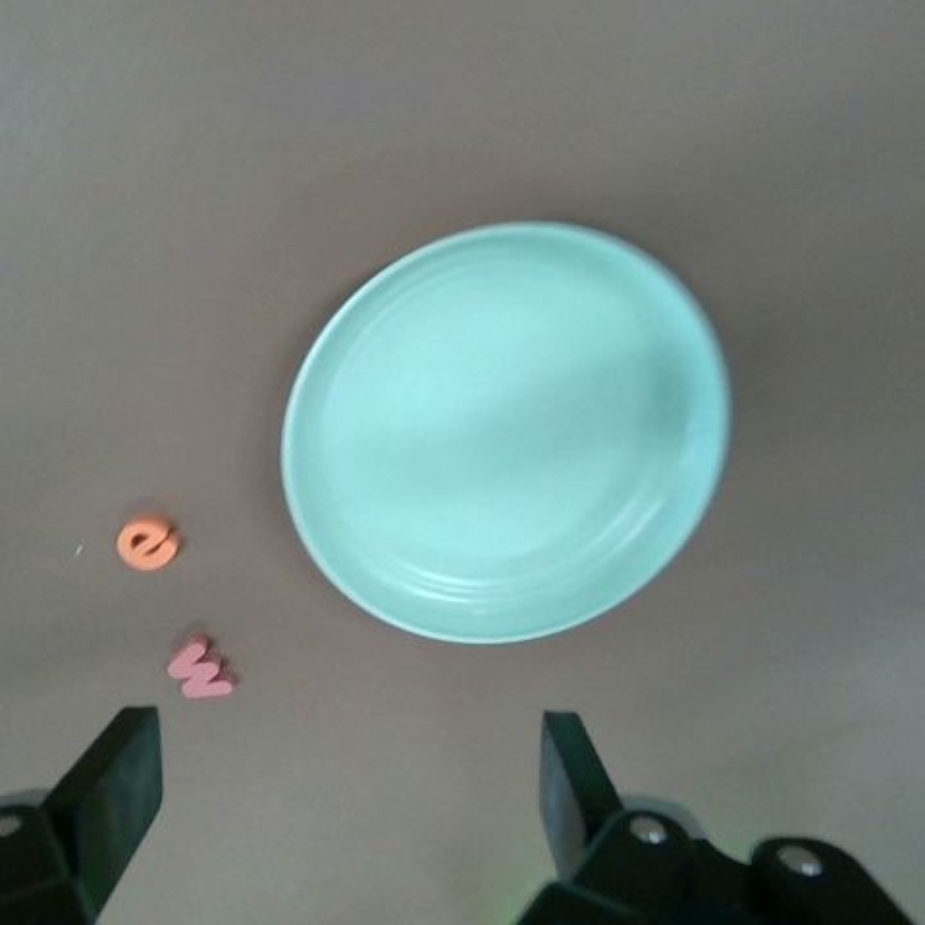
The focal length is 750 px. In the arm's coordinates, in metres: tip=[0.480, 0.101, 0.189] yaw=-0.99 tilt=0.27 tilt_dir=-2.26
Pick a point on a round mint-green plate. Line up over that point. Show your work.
Round mint-green plate: at (509, 409)
Where the gripper would land: (342, 444)
Offset right in the picture ≈ 0.077 m
Offset up in the picture ≈ 0.014 m
Picture right, in the arm's axes = (cos(yaw), sin(yaw)) = (cos(-0.99), sin(-0.99)) = (0.549, -0.836)
Picture up, in the arm's axes = (-sin(yaw), cos(yaw)) = (0.836, 0.549)
Move = offset right * picture right + offset up * picture up = 0.077 * (0.549, -0.836) + 0.014 * (0.836, 0.549) = (0.054, -0.057) m
Target = tip + move = (0.480, 0.101) + (0.054, -0.057) = (0.534, 0.044) m
Length of the move = sqrt(0.054^2 + (-0.057)^2) = 0.079 m
Lined up to begin with (within 0.02 m)? 0.079 >= 0.02, so no
